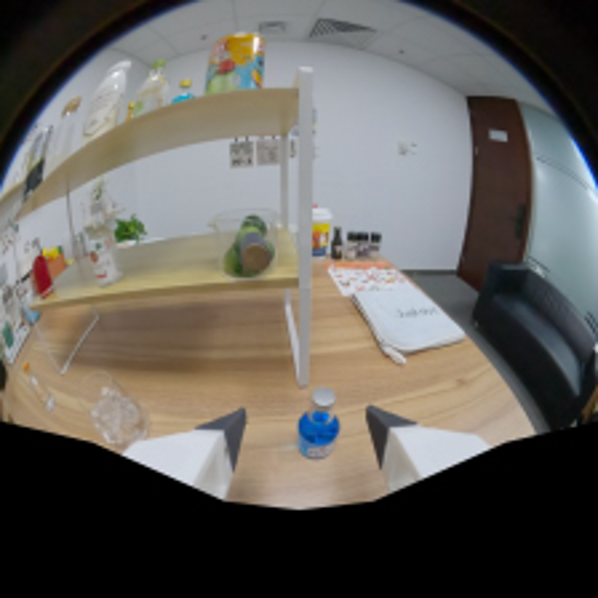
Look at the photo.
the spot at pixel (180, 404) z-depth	25.7 centimeters
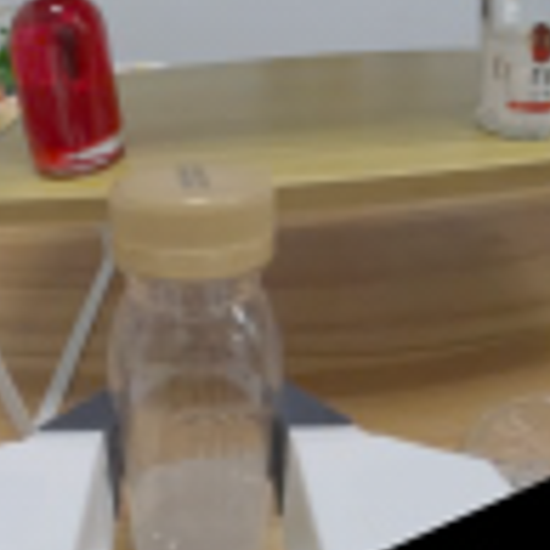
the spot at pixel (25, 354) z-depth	31.3 centimeters
